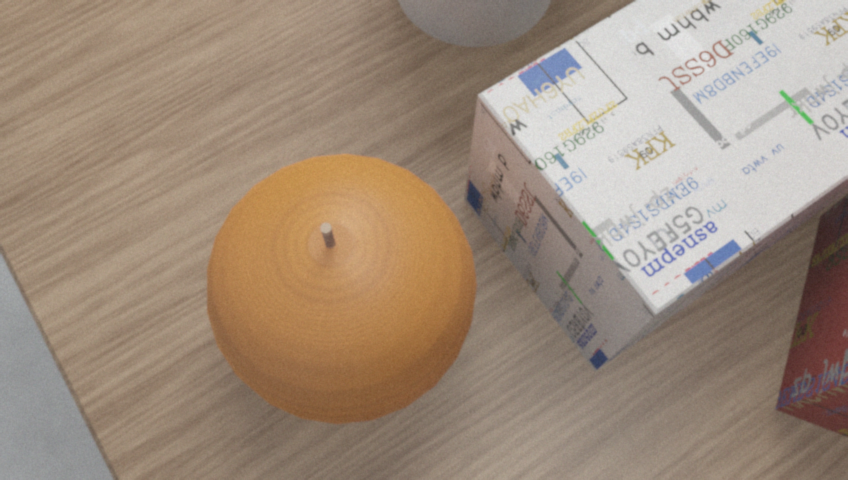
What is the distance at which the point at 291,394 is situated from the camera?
7.54 inches

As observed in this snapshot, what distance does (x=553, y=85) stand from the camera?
201 millimetres

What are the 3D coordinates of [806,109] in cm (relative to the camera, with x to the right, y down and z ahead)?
(9.8, -3.3, 19.9)

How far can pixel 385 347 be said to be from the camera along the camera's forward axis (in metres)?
0.185

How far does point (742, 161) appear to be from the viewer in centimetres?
19.4

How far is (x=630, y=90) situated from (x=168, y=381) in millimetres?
161

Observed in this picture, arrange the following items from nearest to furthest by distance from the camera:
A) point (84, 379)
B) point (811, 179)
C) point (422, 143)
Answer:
point (811, 179), point (84, 379), point (422, 143)

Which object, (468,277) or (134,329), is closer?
(468,277)

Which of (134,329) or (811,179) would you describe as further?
(134,329)

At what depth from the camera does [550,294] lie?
23.8cm

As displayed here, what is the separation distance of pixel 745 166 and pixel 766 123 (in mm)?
14

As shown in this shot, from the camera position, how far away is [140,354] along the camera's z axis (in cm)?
24.4

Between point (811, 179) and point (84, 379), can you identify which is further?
point (84, 379)

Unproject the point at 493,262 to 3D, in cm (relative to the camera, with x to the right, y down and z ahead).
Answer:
(2.3, 0.7, 25.6)

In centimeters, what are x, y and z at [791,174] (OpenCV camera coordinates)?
(9.1, -1.6, 19.2)

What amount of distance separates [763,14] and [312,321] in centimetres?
14.5

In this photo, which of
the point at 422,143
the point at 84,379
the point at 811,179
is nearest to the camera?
the point at 811,179

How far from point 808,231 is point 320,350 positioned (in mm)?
174

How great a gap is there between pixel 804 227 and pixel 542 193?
115mm

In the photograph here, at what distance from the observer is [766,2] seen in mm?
211

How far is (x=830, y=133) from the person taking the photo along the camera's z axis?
19.7cm

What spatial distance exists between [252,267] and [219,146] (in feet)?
0.318

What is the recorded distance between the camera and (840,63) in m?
0.204
